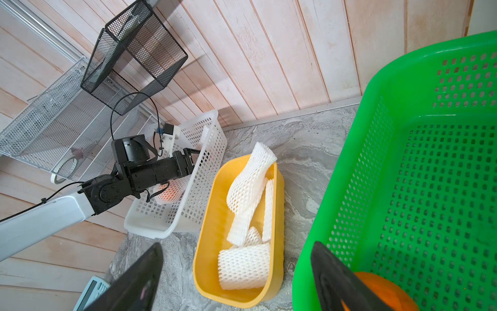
Operator: Tell me how far into the scene the green basket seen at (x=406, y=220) sits, measured from the camera. Reply in plain English.
Robot: The camera is 0.223m from the green basket.
Operator: how far from the yellow tub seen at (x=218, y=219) are the gripper tips right now
Reply in plain English.
Robot: Looks like 0.305m.
Operator: To center the gripper on the green basket, go left or right? Reply in plain English.
Robot: Right, no doubt.
